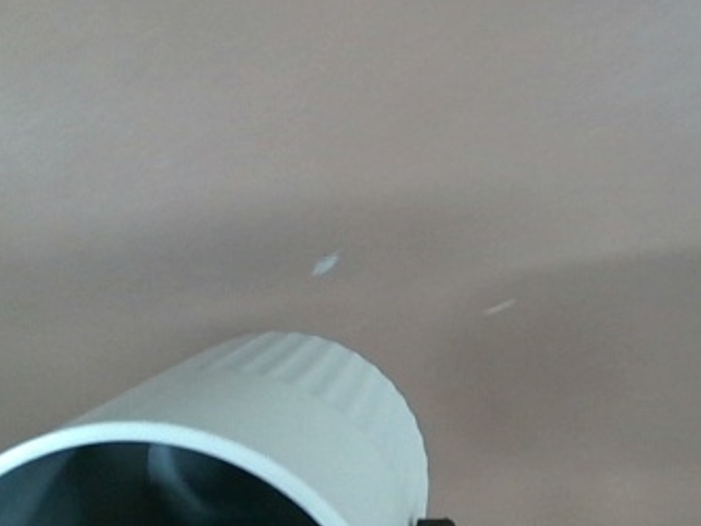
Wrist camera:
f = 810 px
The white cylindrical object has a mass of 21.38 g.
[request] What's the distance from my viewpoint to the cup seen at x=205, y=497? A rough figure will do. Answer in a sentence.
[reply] The camera is separated from the cup seen at x=205, y=497 by 209 millimeters.
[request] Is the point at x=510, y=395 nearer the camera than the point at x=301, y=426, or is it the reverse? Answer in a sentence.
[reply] Of the point at x=510, y=395 and the point at x=301, y=426, the shallower in depth is the point at x=301, y=426.
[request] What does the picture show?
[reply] A white, hollow cylindrical object with a ridged band and a dark interior sits in front of a plain brownish surface with two small pale marks.
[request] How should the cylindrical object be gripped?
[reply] Gently, around its outer sides.
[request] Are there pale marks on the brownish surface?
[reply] Yes, two small ones.
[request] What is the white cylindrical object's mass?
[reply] 21.38 g
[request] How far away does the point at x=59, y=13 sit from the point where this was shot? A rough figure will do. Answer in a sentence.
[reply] The z-distance from the camera to the point at x=59, y=13 is 324 millimeters.
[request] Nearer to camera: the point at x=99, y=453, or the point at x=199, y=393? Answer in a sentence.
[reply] Between the point at x=99, y=453 and the point at x=199, y=393, the one closer to the camera is the point at x=199, y=393.
